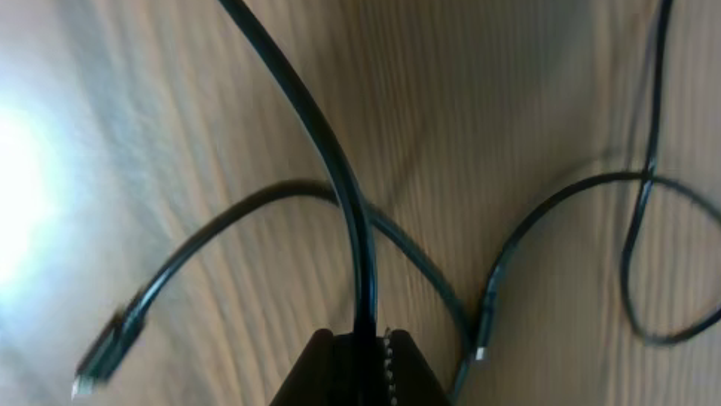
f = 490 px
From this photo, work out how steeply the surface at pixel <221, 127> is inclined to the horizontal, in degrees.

0

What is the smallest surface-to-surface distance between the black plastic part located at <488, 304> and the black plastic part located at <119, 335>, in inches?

5.7

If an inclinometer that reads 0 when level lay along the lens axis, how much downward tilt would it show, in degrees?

62

